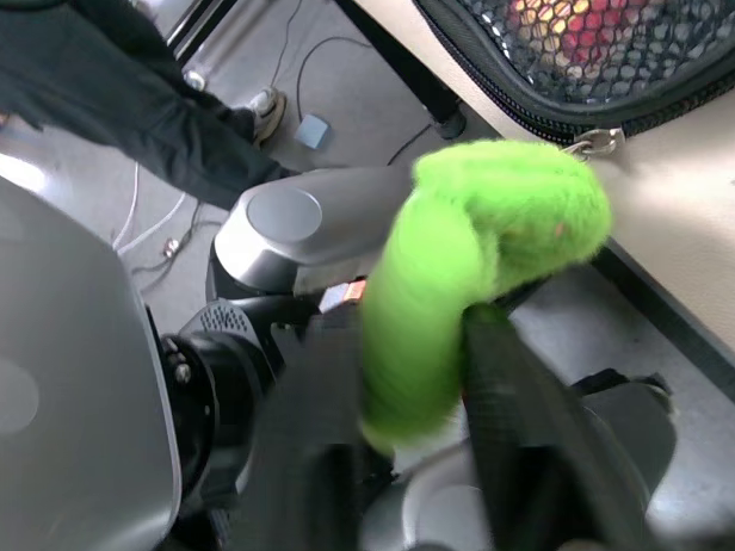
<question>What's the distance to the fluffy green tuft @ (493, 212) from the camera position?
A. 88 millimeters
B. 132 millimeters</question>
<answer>A</answer>
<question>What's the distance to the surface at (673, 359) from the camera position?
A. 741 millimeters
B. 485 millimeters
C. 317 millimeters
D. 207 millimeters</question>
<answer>A</answer>
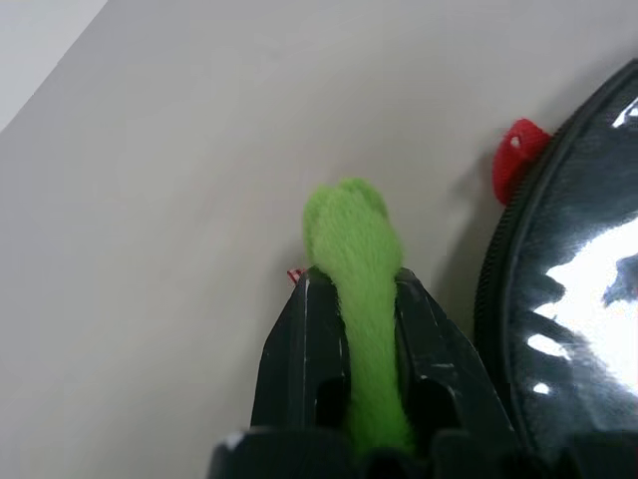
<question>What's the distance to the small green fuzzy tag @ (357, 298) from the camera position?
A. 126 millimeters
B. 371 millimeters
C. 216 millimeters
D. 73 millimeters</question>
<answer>D</answer>
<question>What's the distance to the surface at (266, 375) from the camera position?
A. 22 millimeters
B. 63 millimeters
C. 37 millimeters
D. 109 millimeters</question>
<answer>B</answer>
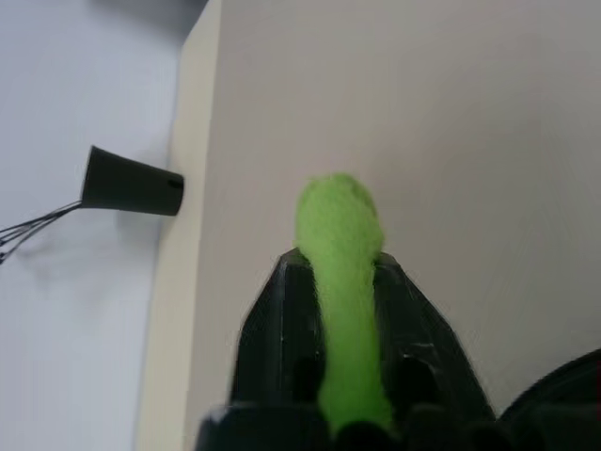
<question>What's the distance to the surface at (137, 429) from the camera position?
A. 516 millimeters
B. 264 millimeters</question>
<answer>A</answer>
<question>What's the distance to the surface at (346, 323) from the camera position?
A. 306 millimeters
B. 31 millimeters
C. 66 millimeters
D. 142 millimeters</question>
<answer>C</answer>
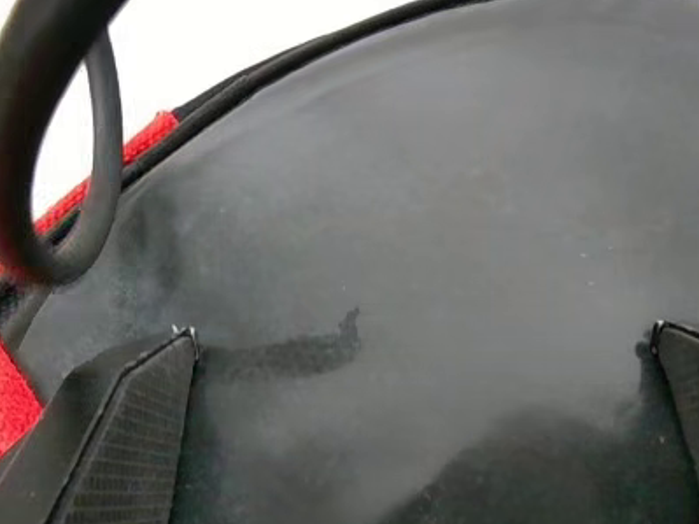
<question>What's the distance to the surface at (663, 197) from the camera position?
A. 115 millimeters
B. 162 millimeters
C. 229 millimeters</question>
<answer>A</answer>
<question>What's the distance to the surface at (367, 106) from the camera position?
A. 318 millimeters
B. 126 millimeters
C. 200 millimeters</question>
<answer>B</answer>
